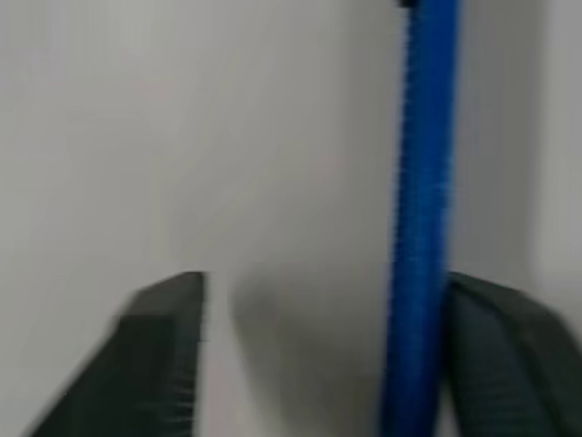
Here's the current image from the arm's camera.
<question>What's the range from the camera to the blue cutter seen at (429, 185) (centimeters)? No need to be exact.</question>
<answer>9 cm</answer>
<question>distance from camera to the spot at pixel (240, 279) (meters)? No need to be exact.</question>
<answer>0.11 m</answer>
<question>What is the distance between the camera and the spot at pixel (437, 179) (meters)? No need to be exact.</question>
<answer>0.10 m</answer>
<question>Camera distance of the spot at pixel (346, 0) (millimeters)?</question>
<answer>112 mm</answer>
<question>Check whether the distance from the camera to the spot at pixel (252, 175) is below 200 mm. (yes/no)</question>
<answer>yes</answer>
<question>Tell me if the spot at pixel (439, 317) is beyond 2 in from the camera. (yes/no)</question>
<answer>yes</answer>
